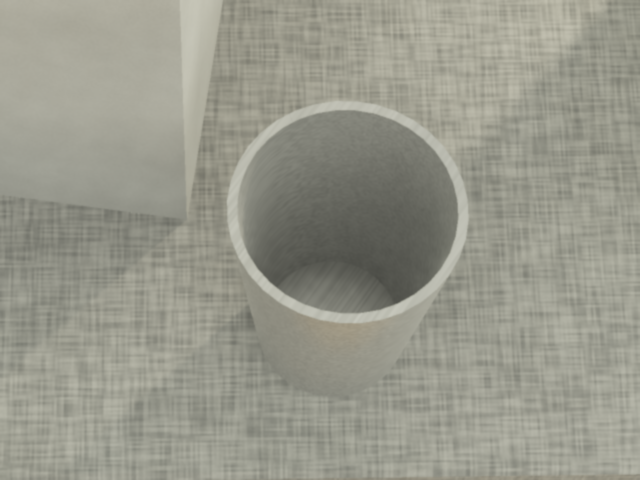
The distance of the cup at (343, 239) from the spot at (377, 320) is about 0.100 m.
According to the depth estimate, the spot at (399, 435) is 0.721 m from the camera.
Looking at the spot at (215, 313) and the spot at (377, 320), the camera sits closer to the spot at (377, 320).
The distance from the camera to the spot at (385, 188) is 0.688 m.
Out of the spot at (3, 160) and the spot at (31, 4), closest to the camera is the spot at (31, 4).
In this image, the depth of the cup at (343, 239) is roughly 0.725 m.
